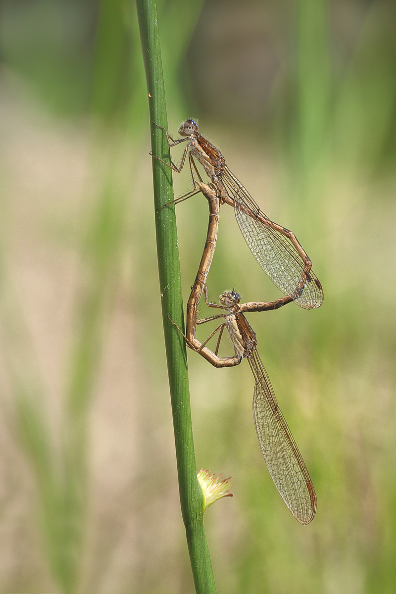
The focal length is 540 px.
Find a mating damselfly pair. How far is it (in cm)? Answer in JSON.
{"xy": [234, 321], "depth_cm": 6.5}
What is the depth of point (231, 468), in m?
0.080
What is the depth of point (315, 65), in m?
0.072
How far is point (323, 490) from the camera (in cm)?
7.0
